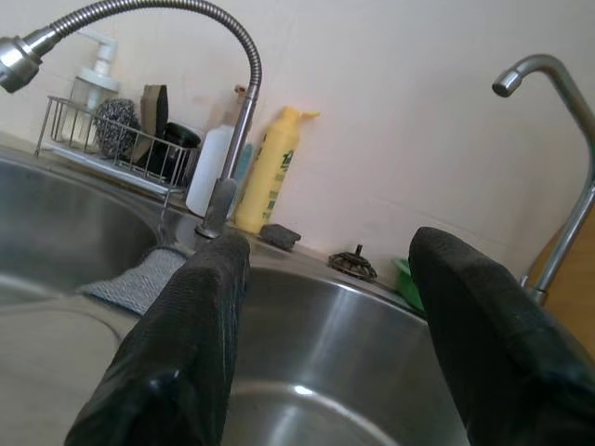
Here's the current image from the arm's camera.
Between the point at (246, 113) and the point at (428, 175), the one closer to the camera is the point at (246, 113).
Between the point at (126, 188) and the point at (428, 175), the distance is 42.3 centimetres.
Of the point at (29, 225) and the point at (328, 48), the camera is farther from the point at (328, 48).
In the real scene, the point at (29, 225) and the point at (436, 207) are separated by 54.2 centimetres, point to point.
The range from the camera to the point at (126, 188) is 50.5 centimetres.
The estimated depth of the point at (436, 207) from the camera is 54.9 centimetres.
